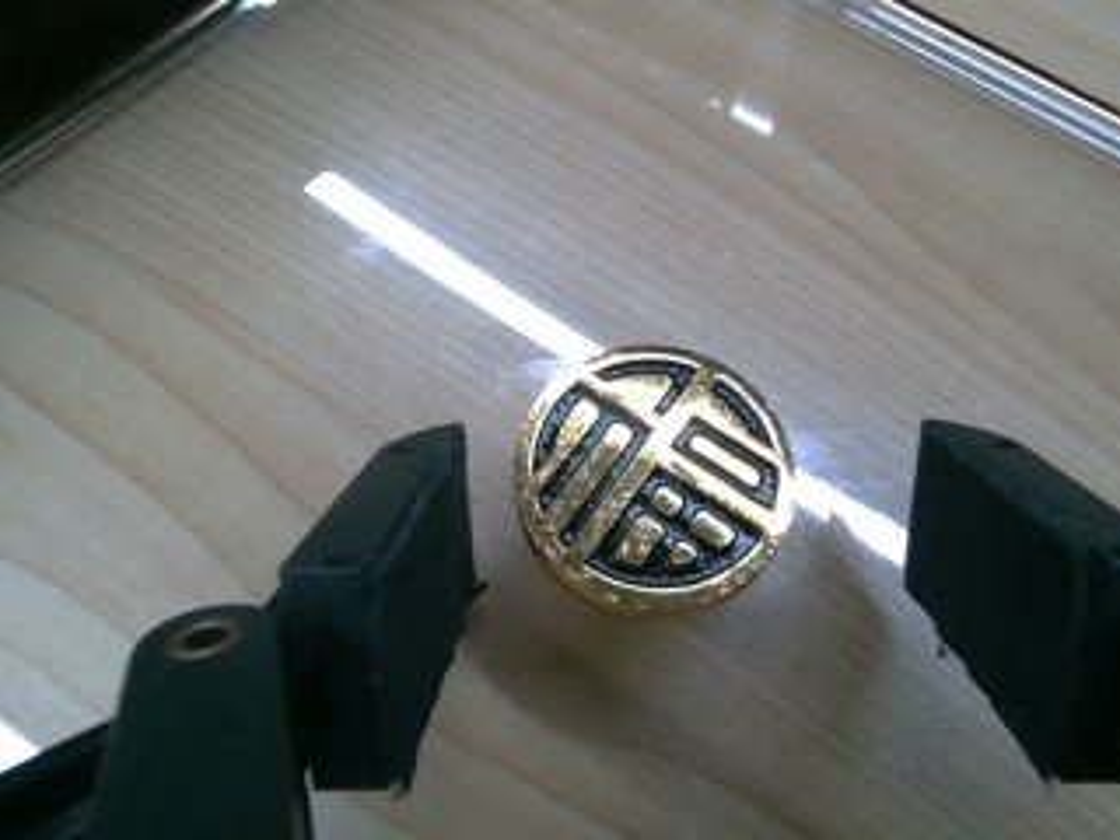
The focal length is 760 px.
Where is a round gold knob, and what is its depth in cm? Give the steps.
Location: (656, 477)
Edge pixels: (519, 479), (792, 479)
Span in pixels = 792 − 519 = 273 px
Real span ≈ 4.0 cm
Depth = focal length × real span / span in pixels = 760 × 4.0 / 273 = 11.1 cm
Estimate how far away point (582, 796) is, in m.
0.101
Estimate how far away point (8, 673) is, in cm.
10.2
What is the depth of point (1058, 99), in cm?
16.1
